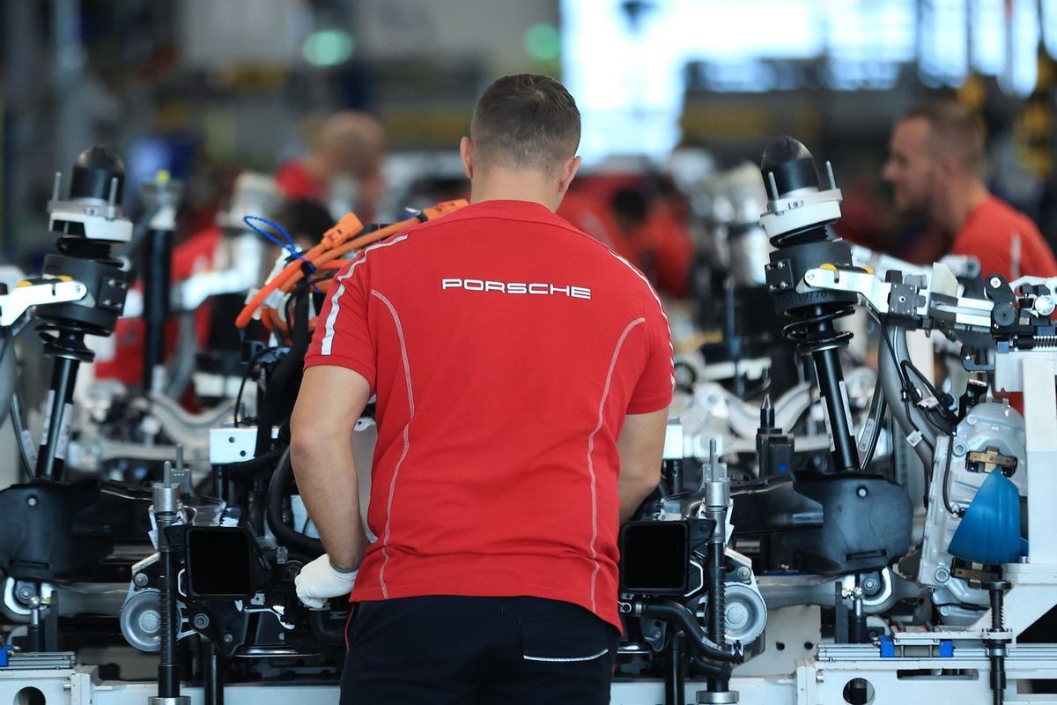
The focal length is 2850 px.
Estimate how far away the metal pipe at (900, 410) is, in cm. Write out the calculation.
Edges: (880, 332), (932, 461)
Physical span ~ 39.1 cm
Apparent span = sqrt((932 - 880)**2 + (461 - 332)**2) = 139 px
Depth = focal length * physical span / apparent span = 2850 * 39.1 / 139 = 801.7 cm
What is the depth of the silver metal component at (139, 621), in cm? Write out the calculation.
Edges: (142, 589), (142, 652)
Physical span ~ 16.2 cm
Apparent span = 652 - 589 = 63 px
Depth = focal length * physical span / apparent span = 2850 * 16.2 / 63 = 732.9 cm
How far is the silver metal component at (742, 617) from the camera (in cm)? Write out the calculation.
Edges: (745, 584), (745, 645)
Physical span ~ 15.6 cm
Apparent span = 645 - 584 = 61 px
Depth = focal length * physical span / apparent span = 2850 * 15.6 / 61 = 728.9 cm
